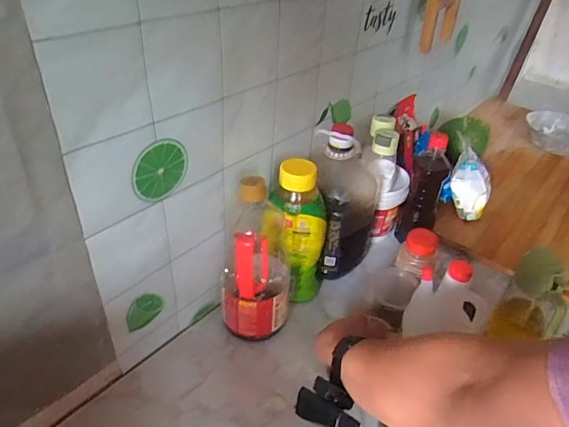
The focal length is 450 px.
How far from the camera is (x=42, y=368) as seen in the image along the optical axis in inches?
20.46

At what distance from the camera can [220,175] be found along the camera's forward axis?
0.634m

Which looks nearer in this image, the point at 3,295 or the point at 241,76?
the point at 3,295

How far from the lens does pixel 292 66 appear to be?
2.133ft

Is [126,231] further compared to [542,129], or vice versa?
[542,129]

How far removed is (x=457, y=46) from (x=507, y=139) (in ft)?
1.387

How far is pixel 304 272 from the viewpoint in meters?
0.733

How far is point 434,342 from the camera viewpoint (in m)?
0.359

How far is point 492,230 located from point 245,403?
26.46 inches

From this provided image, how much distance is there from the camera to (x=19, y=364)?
0.500 m

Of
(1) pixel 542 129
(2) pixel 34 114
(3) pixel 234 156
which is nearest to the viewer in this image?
(2) pixel 34 114

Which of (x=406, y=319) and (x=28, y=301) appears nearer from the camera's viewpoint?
(x=28, y=301)

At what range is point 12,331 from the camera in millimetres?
477

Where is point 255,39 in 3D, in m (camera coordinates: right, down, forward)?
(-0.036, -0.222, 0.578)

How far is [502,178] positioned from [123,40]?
103.0 cm

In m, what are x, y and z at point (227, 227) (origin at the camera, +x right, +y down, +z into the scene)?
(-0.083, 0.021, 0.674)

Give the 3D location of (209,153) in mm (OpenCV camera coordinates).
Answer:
(-114, -92, 699)

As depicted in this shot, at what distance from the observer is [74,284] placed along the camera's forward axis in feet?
1.652

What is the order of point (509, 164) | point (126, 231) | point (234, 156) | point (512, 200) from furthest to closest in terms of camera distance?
point (509, 164) > point (512, 200) > point (234, 156) > point (126, 231)

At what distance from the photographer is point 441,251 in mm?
908

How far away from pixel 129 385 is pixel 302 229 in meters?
0.322

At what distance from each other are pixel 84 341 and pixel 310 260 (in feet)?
1.102

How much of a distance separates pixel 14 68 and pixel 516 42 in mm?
1750
